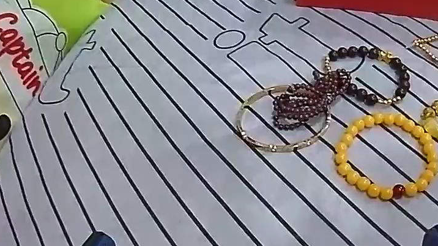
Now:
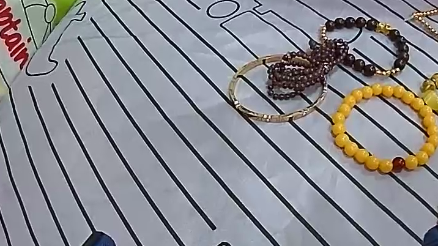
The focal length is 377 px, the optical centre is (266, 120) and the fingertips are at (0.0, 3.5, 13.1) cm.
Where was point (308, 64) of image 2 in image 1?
[312, 95]
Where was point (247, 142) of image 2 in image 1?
[254, 172]
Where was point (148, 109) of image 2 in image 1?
[159, 140]
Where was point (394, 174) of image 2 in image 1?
[394, 200]
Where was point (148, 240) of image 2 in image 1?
out of view
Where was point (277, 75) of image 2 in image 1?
[282, 106]
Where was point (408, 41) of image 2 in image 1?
[409, 69]
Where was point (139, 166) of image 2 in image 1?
[150, 195]
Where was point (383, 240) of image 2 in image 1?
out of view
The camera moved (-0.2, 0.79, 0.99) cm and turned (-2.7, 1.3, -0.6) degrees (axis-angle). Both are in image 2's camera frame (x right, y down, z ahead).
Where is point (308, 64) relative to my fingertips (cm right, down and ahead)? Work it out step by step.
Same point in image 1: (312, 95)
Lens distortion: too large to triangulate
Estimated depth ≈ 24.0 cm
Right of the camera = (x - centre x) · depth / focal length = (308 - 266) · 24.0 / 377 = 2.7 cm
Down from the camera = (y - centre y) · depth / focal length = (64 - 120) · 24.0 / 377 = -3.6 cm
From the fingertips = (right, down, depth) - fingertips = (2.7, -3.6, 24.0) - (0.0, 3.5, 13.1) = (2.7, -7.1, 10.9) cm
If I closed now, would that point be between the fingertips? no
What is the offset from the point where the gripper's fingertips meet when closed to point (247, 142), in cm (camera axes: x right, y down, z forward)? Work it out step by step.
Same point in image 1: (254, 172)
Lens distortion: too large to triangulate
Estimated depth ≈ 21.8 cm
Right of the camera = (x - centre x) · depth / focal length = (247 - 266) · 21.8 / 377 = -1.1 cm
Down from the camera = (y - centre y) · depth / focal length = (142 - 120) · 21.8 / 377 = 1.3 cm
From the fingertips = (right, down, depth) - fingertips = (-1.1, 1.3, 21.8) - (0.0, 3.5, 13.1) = (-1.1, -2.2, 8.7) cm
If I closed now, would that point be between the fingertips? no
